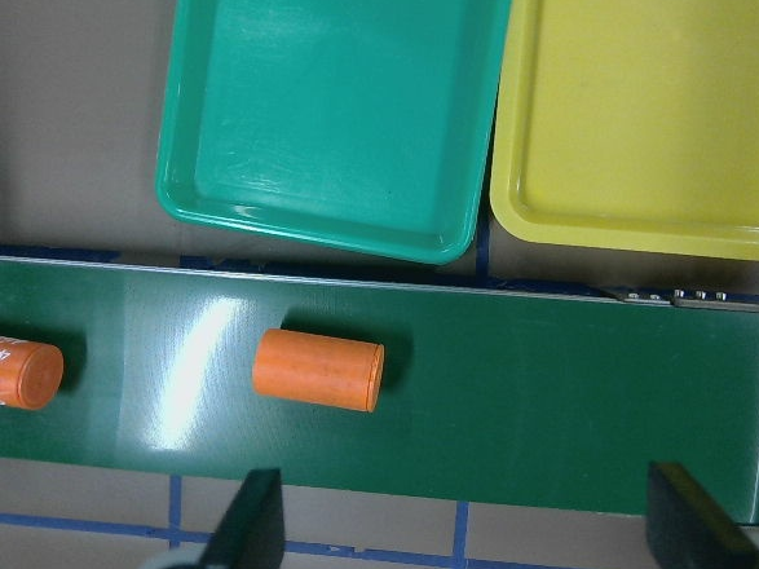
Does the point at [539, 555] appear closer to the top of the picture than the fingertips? No.
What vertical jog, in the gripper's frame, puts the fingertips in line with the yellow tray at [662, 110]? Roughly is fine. Move the gripper 6 in up.
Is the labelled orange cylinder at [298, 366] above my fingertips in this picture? Yes.
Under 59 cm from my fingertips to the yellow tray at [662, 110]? Yes.
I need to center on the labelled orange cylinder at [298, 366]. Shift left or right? Left!
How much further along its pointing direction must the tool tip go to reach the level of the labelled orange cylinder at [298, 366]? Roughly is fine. Estimated 10 in.
